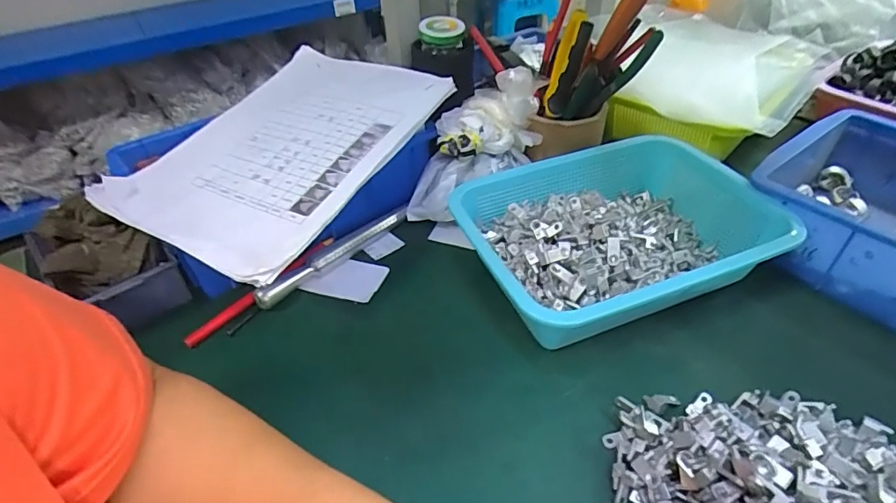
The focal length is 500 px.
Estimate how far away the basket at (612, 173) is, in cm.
46.6
